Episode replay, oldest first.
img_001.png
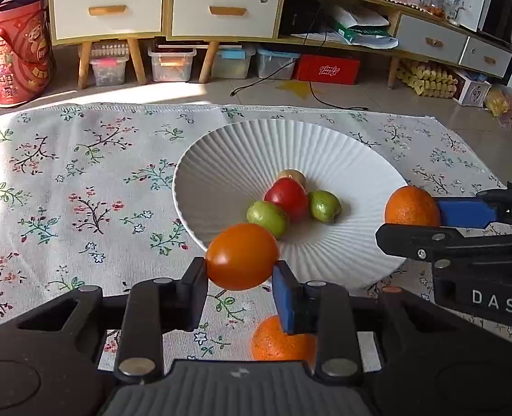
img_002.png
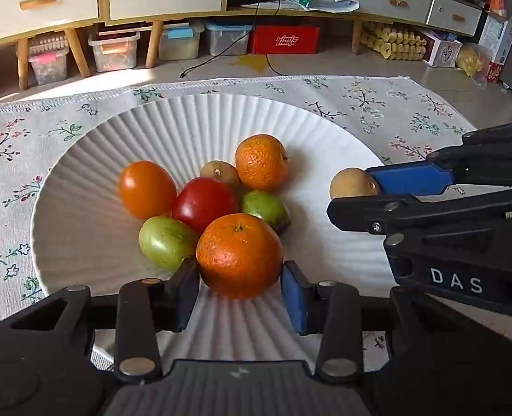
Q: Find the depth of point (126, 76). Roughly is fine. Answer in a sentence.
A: Point (126, 76) appears at a camera distance of 1005 millimeters.
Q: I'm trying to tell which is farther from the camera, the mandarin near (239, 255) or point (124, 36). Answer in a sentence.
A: Between the mandarin near (239, 255) and point (124, 36), the one lying at greater depth is point (124, 36).
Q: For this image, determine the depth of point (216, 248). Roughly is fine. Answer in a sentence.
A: Along the camera's viewing axis, point (216, 248) is 142 millimeters out.
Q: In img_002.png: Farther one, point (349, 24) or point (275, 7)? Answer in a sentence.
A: Checking point (349, 24) against point (275, 7), the farther from the camera turns out to be point (349, 24).
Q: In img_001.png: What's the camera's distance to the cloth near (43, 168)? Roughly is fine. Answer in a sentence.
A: The distance from the camera to the cloth near (43, 168) comes out to 301 millimeters.
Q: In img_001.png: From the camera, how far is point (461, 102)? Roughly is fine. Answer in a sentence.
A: The range from the camera to point (461, 102) is 1551 millimeters.
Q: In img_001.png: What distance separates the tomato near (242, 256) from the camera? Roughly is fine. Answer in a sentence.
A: Looking through the camera, the tomato near (242, 256) is about 148 millimeters away.
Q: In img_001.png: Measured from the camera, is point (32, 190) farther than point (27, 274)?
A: Yes.
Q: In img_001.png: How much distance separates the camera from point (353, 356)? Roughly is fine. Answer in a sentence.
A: The distance between the lens and point (353, 356) is 66 millimeters.
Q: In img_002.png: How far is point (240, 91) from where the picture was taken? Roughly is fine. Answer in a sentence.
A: Point (240, 91) is at a depth of 354 millimeters.
